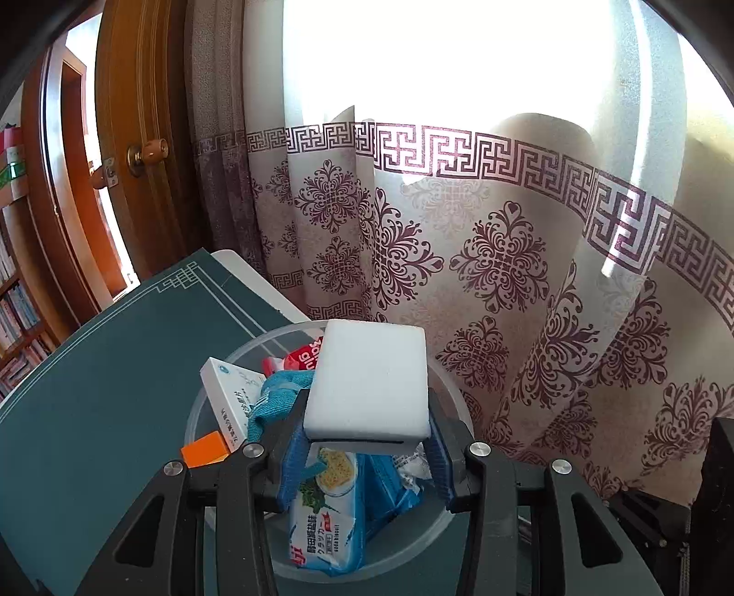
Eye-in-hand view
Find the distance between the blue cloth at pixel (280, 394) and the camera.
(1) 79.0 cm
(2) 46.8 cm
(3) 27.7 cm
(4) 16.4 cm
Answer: (4)
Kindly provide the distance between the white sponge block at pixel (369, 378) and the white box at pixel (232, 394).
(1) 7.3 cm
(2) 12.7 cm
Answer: (2)
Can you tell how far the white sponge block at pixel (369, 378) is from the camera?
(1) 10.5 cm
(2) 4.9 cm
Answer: (1)
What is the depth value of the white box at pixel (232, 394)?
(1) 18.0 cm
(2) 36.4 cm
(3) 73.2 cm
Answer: (1)
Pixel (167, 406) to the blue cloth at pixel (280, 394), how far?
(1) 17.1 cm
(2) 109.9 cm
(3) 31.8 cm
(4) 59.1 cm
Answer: (1)
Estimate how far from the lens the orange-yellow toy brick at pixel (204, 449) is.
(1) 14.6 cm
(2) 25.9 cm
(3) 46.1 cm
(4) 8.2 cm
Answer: (1)
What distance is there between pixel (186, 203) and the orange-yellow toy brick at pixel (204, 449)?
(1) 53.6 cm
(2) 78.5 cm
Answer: (2)
